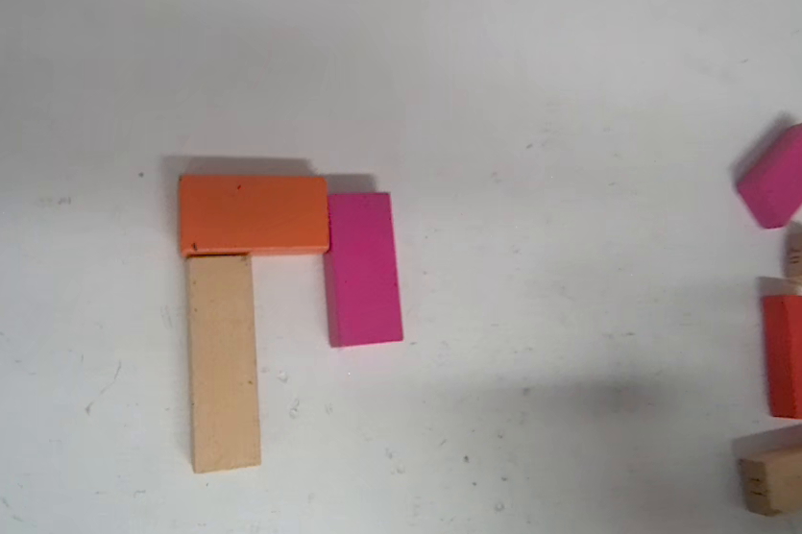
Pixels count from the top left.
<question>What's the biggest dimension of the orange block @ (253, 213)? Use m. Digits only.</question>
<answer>0.060</answer>
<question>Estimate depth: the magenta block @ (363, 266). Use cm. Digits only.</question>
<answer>27.0</answer>
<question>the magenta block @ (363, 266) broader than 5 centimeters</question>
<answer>no</answer>
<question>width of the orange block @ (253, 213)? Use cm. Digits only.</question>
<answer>3.0</answer>
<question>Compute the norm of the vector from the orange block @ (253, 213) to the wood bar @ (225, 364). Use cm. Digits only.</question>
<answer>5.6</answer>
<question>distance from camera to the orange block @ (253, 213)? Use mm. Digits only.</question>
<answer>259</answer>
